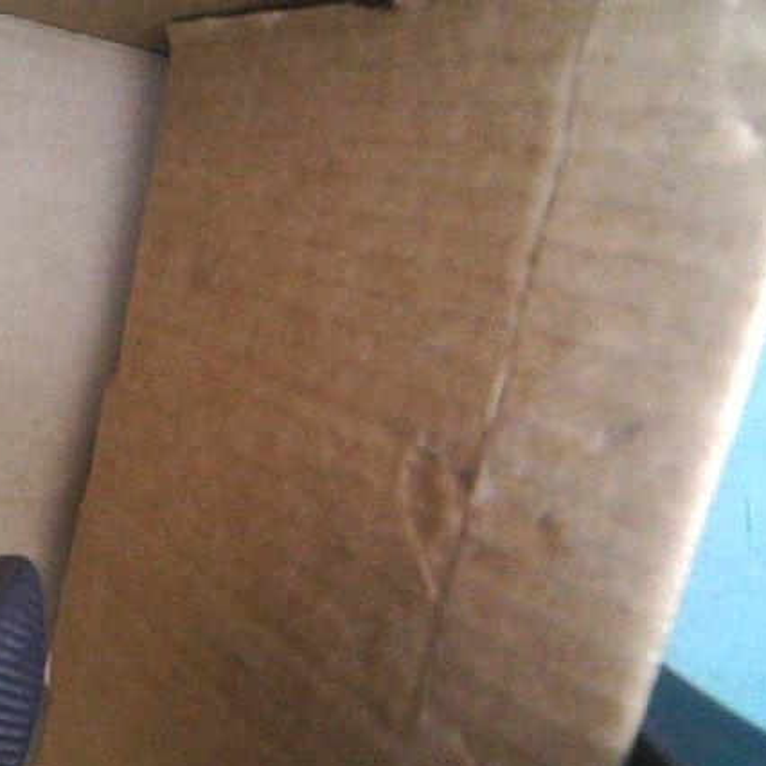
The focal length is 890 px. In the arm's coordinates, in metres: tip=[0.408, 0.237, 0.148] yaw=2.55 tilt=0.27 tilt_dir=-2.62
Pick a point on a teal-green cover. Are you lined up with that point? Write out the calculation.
Teal-green cover: pixel (763, 450)
Going straight down, the gripper lands at: (266, 623)
Gap right in the picture ≈ 0.121 m
Gap up in the picture ≈ 0.012 m
Picture right, in the arm's axes = (cos(yaw), sin(yaw)) = (cos(2.55), sin(2.55)) = (-0.830, 0.558)
Picture up, in the arm's axes = (-sin(yaw), cos(yaw)) = (-0.558, -0.830)
Move = gap right · picture right + gap up · picture up = 0.121 · (-0.830, 0.558) + 0.012 · (-0.558, -0.830) = (-0.107, 0.058) m
Target = tip + move = (0.408, 0.237) + (-0.107, 0.058) = (0.301, 0.295) m
Length of the move = √((-0.107)² + 0.058²) = 0.122 m
Lined up (within 0.02 m)? 0.122 ≥ 0.02, so no
